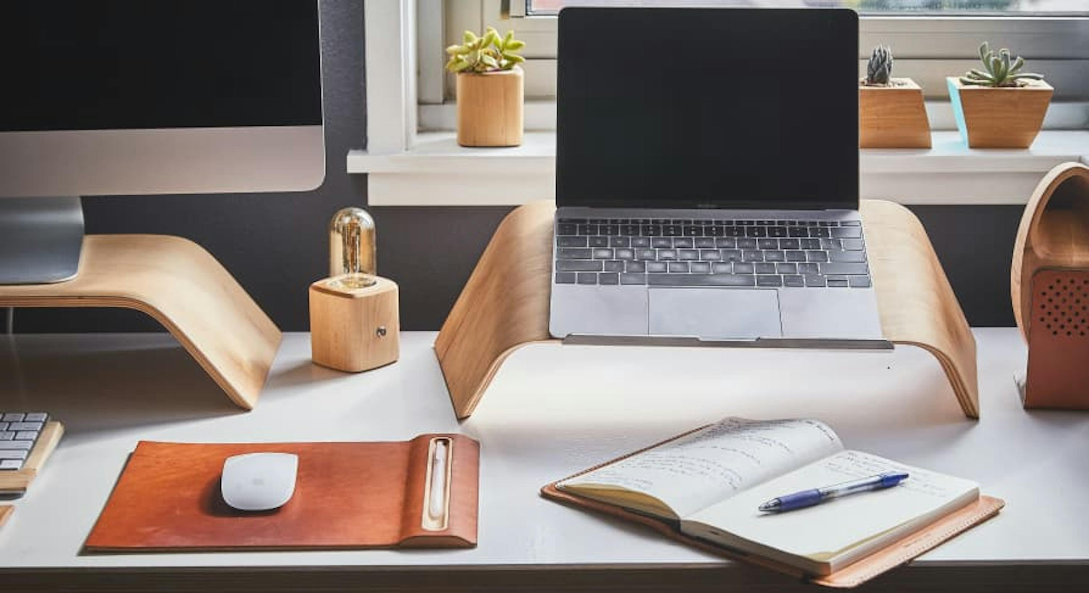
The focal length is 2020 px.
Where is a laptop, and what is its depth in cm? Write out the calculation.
Location: (709, 178)
Opposite edges: (667, 8), (748, 340)
Size in pixels = sqrt((748 - 667)^2 + (340 - 8)^2) = 342 px
Actual size: about 30.5 cm
Distance from the camera = focal length * actual size / size in pixels = 2020 * 30.5 / 342 = 180.1 cm
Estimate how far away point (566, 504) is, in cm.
152.3
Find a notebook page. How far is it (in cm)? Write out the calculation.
Location: (842, 511)
Opposite edges: (685, 529), (977, 487)
Size in pixels = sqrt((977 - 685)^2 + (529 - 487)^2) = 295 px
Actual size: about 21.6 cm
Distance from the camera = focal length * actual size / size in pixels = 2020 * 21.6 / 295 = 147.9 cm
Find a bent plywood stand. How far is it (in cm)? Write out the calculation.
Location: (526, 300)
Opposite edges: (452, 309), (953, 296)
Size in pixels = sqrt((953 - 452)^2 + (309 - 296)^2) = 501 px
Actual size: about 43.2 cm
Distance from the camera = focal length * actual size / size in pixels = 2020 * 43.2 / 501 = 174.2 cm
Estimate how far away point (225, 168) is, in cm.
173.0
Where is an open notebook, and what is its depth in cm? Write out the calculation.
Location: (770, 470)
Opposite edges: (548, 486), (995, 509)
Size in pixels = sqrt((995 - 548)^2 + (509 - 486)^2) = 448 px
Actual size: about 33.5 cm
Distance from the camera = focal length * actual size / size in pixels = 2020 * 33.5 / 448 = 151.0 cm
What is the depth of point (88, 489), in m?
1.547
